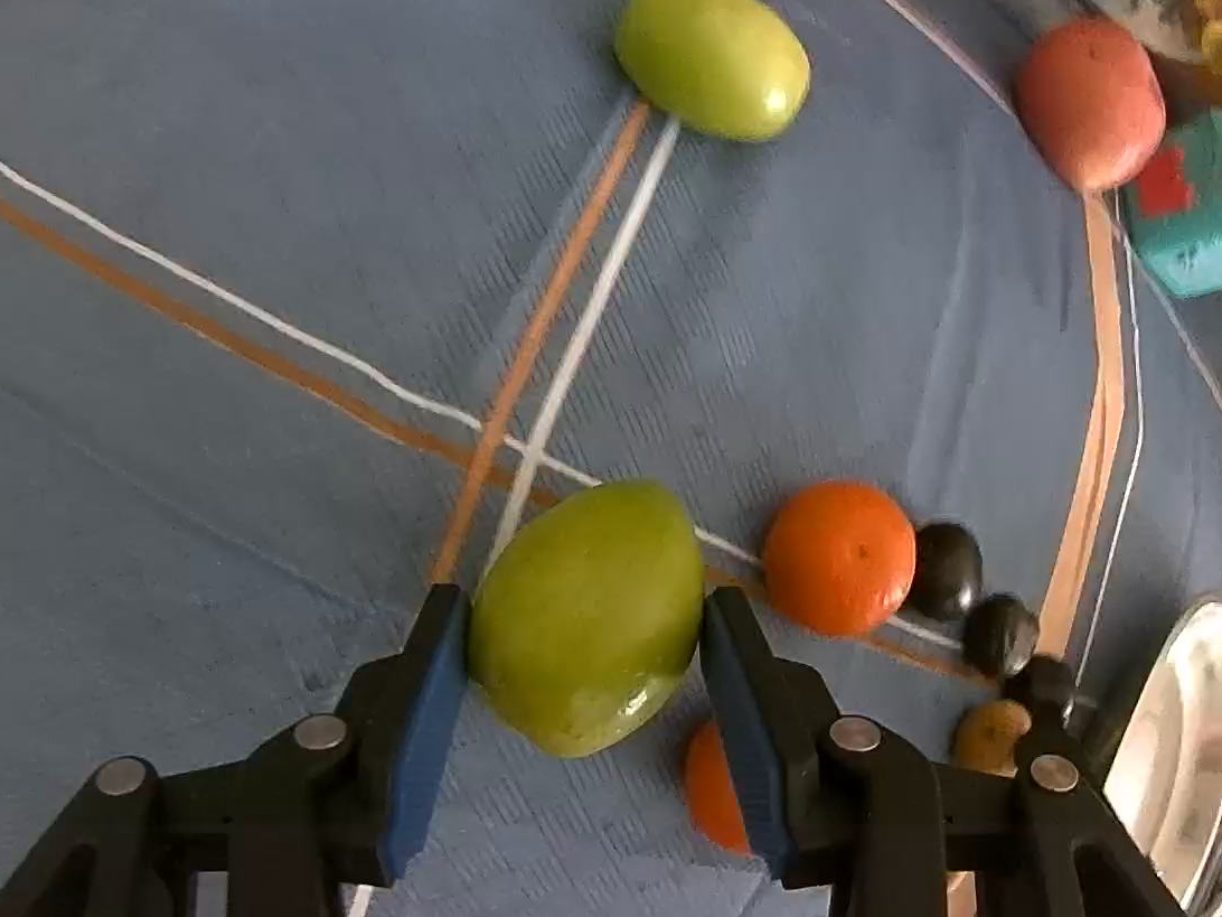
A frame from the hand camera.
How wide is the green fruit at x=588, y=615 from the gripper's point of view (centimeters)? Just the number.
4.2
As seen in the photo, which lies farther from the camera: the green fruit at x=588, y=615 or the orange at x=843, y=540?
orange
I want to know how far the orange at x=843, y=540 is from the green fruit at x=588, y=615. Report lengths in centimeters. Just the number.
6.7
